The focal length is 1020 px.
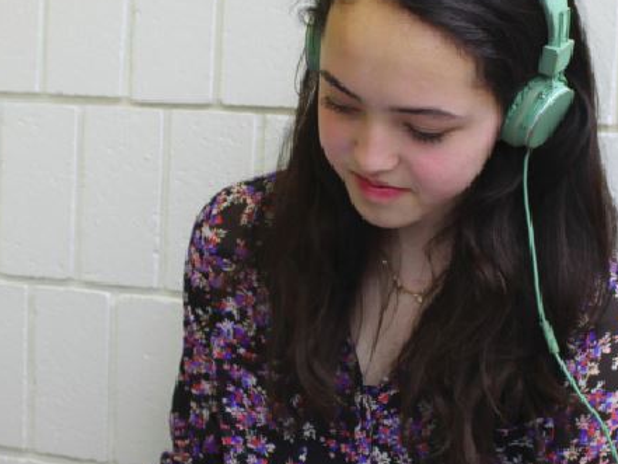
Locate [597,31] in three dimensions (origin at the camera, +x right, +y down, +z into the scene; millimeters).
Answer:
(310, -215, 1095)

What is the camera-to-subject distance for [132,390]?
51.4 inches

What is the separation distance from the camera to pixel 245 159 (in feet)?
4.04

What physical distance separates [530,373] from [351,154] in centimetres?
27

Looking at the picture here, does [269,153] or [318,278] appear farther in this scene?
[269,153]

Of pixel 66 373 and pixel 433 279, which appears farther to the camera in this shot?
pixel 66 373

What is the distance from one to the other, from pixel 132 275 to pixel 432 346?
0.48m

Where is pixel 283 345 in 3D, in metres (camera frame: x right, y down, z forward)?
(-0.02, 0.11, 1.01)

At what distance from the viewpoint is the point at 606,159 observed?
1.10 m

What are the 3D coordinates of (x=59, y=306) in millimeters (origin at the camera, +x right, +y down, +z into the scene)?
(-322, 96, 1327)

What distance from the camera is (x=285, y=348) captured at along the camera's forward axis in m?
1.01

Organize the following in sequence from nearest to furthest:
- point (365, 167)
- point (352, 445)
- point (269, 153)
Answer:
point (365, 167) → point (352, 445) → point (269, 153)

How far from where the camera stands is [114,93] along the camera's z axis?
1276 mm

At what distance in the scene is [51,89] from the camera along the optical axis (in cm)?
130

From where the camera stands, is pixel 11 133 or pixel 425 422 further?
pixel 11 133

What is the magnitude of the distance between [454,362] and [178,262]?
1.48 ft

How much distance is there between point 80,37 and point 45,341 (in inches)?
15.5

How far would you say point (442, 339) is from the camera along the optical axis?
950mm

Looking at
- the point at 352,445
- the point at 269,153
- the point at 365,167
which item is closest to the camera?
the point at 365,167

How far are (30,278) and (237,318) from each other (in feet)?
1.35

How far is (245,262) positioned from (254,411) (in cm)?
15

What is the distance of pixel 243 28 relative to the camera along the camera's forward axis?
3.99 feet

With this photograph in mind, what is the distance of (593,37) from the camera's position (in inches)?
43.2
